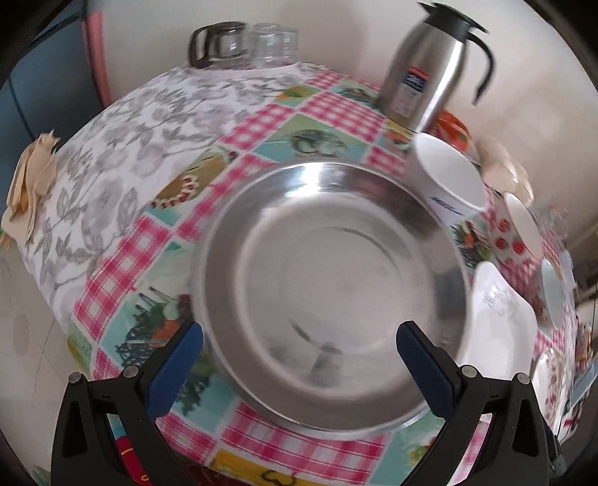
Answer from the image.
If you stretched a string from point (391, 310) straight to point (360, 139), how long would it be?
My estimate is 235 millimetres.
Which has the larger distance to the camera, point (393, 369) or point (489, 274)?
That would be point (489, 274).
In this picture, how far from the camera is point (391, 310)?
About 187 millimetres.
